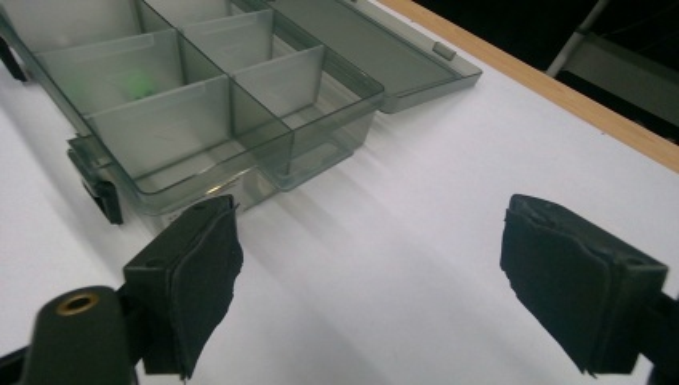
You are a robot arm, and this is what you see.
Can you tell how far the box located at (199, 103) is from the camera? Reply in plain English. -> The distance between the lens and the box located at (199, 103) is 16.4 cm.
What is the distance between the camera and the surface at (591, 42)? Reply in plain English. -> The picture puts the surface at (591, 42) at a depth of 128.5 cm.
Please tell me whether the surface at (276, 79) or the surface at (514, 332) is farther from the camera. Reply in plain English. -> Of the pair the surface at (276, 79) and the surface at (514, 332), the one farther out is the surface at (276, 79).
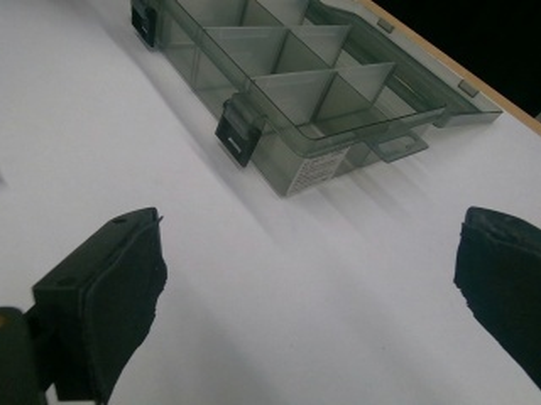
Can you tell how far the surface at (217, 388) is from the camera? Reply in plain English. -> The distance between the lens and the surface at (217, 388) is 12.7 cm.
What is the distance between the camera and the surface at (203, 328)? Reply in plain English. -> The picture puts the surface at (203, 328) at a depth of 13.9 cm.
Please tell me whether the surface at (464, 348) or the surface at (344, 24) is farther from the camera. Reply in plain English. -> Of the pair the surface at (464, 348) and the surface at (344, 24), the one farther out is the surface at (344, 24).
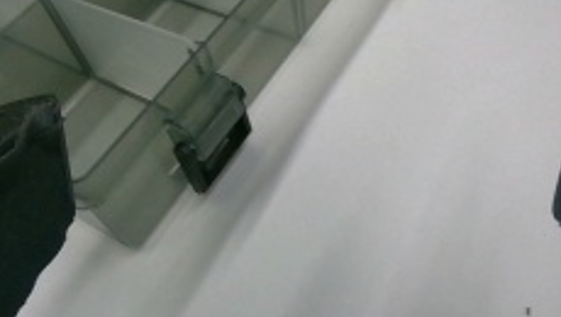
Can you tell how far the box located at (115, 198) is from the camera? Reply in plain English. -> The distance between the lens and the box located at (115, 198) is 13.5 cm.
What is the distance between the camera and the surface at (435, 298)? Reply in plain English. -> The picture puts the surface at (435, 298) at a depth of 14.0 cm.
Please tell me whether the surface at (6, 3) or the surface at (435, 252) is farther from the camera. Reply in plain English. -> Of the pair the surface at (6, 3) and the surface at (435, 252), the one farther out is the surface at (6, 3).
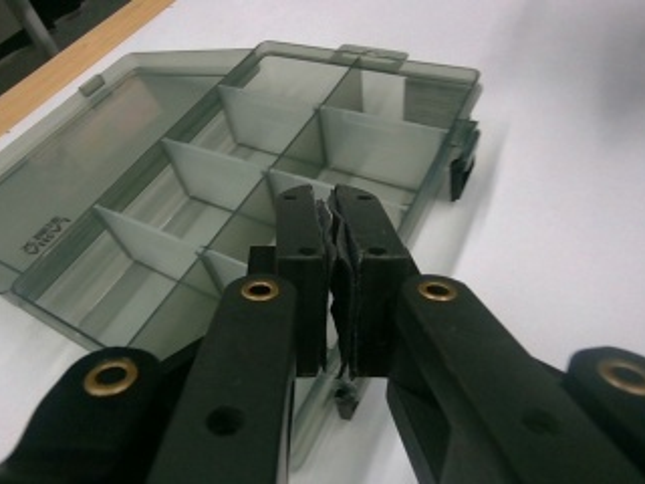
Can you tell how far the surface at (67, 317) is from the camera? Reply in plain English. -> The distance between the lens and the surface at (67, 317) is 20.1 cm.
What is the distance between the camera and the box located at (172, 192)? Reply in plain English. -> The picture puts the box located at (172, 192) at a depth of 23.6 cm.
Please tell me whether the surface at (29, 285) or the surface at (414, 73) is farther from the camera. Reply in plain English. -> Of the pair the surface at (29, 285) and the surface at (414, 73), the one farther out is the surface at (414, 73).
